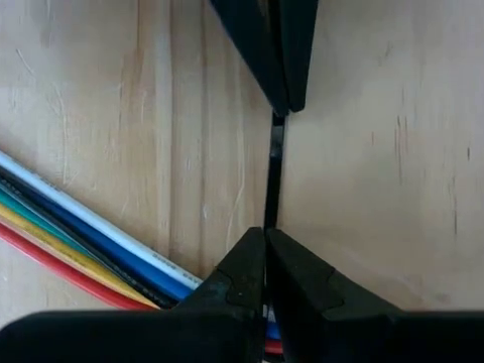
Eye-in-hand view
1. How far off is the ziptie at pixel (272, 187) from whoever took this picture? Use mm.
The ziptie at pixel (272, 187) sits about 114mm away.
2. how far left right up down to get on the ziptie at pixel (272, 187)
Use mm.
You'd go 3mm to the right and 16mm up.
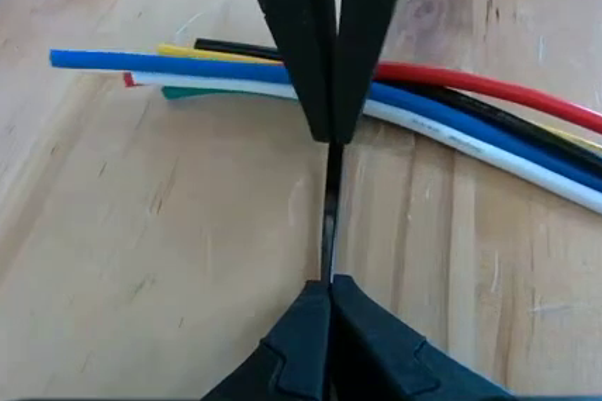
3. How far off is the ziptie at pixel (328, 230) from whoever took this picture? Use mm.
The ziptie at pixel (328, 230) sits about 114mm away.
4. how far left right up down to get on the ziptie at pixel (328, 230)
Use mm.
You'd go 3mm to the left and 16mm up.
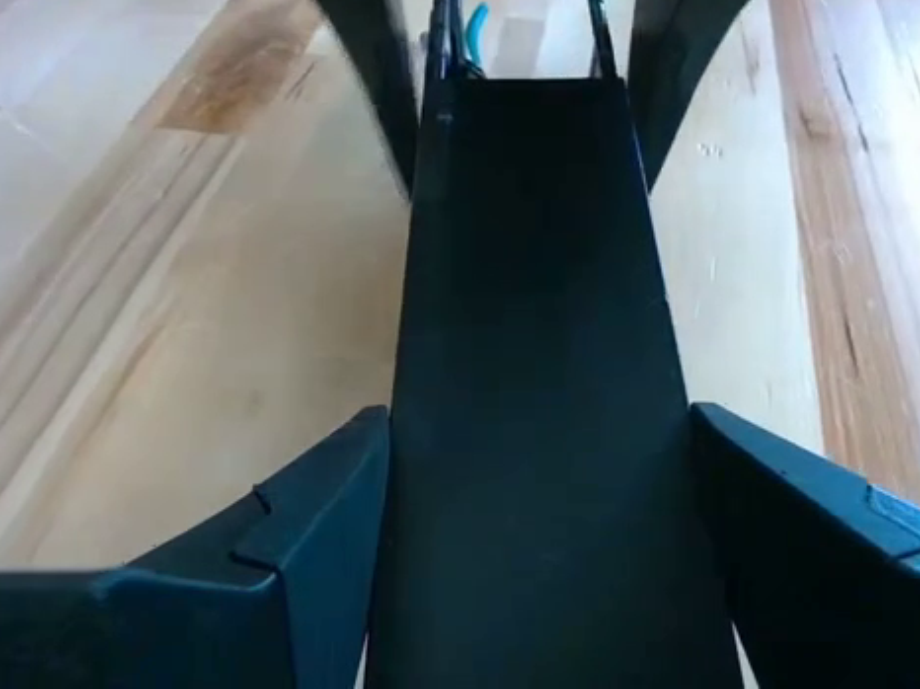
5. How far off is the long black slotted tray at pixel (534, 374) from whoever took this picture? Use mm.
The long black slotted tray at pixel (534, 374) sits about 102mm away.
6. how far left right up down to get on the long black slotted tray at pixel (534, 374)
Use mm.
You'd go 5mm to the left and 14mm up.
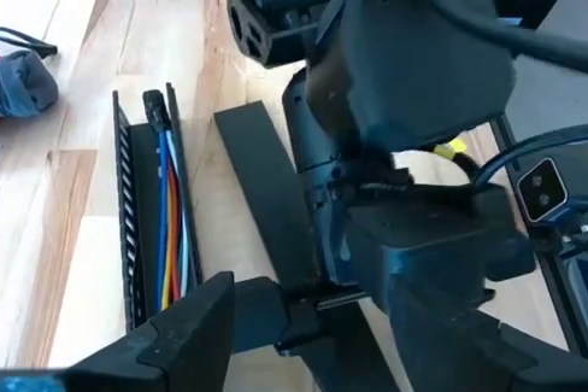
7. How far off is the strip at pixel (264, 177) from whoever took this picture? Use mm.
The strip at pixel (264, 177) sits about 347mm away.
